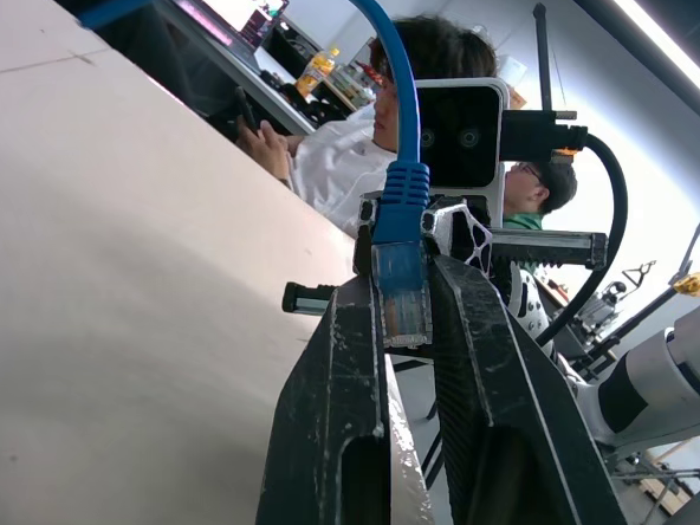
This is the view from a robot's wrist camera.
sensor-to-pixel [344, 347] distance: 7 cm
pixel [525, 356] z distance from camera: 7 cm
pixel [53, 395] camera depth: 17 cm
